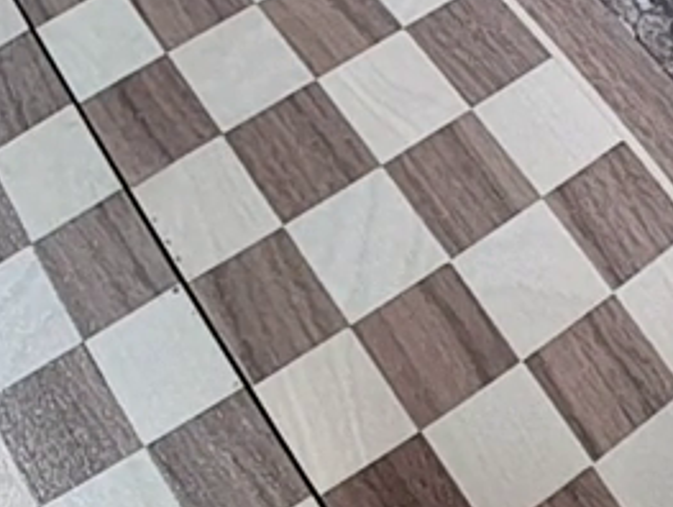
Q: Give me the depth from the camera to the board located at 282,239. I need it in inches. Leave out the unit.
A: 8.6
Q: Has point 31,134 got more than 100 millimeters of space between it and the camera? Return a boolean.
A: true
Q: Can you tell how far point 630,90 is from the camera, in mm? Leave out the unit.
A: 233
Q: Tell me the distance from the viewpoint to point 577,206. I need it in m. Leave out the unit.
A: 0.222
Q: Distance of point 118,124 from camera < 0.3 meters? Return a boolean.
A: true
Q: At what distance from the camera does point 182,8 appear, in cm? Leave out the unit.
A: 24.1
